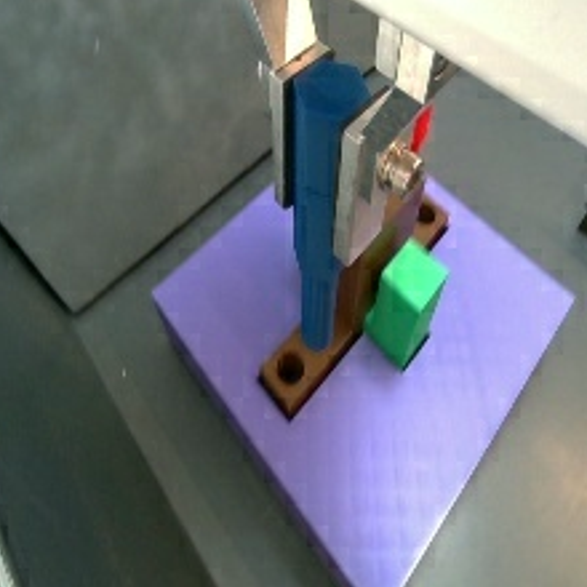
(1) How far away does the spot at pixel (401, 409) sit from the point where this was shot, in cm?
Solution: approx. 27.6 cm
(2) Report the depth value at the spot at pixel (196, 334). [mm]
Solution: approx. 304 mm
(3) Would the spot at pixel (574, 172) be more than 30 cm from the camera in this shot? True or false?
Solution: true
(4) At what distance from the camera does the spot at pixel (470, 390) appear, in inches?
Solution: approx. 11.0 in
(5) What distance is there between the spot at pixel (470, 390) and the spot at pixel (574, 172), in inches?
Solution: approx. 11.3 in
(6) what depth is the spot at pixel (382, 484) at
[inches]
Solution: approx. 10.0 in
